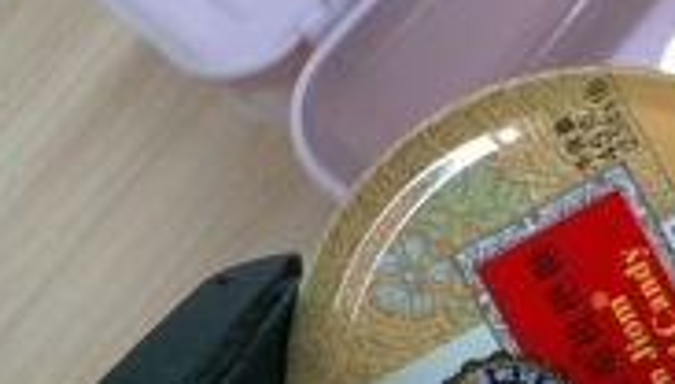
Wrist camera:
Prompt: Report the depth difference of the point at (164, 42) with respect to the tin seen at (606, 378).
Response: around 0.168 m

Prompt: What is the distance between the camera and the point at (418, 86)?
Response: around 0.250 m

Prompt: Which is further off, the point at (378, 123) or the point at (271, 315)?
Response: the point at (378, 123)

Prompt: Guess how far the point at (27, 120) is from the lens.
Response: around 0.399 m

Prompt: Is the point at (274, 326) set back farther from the camera than the point at (127, 112)?
Response: nope

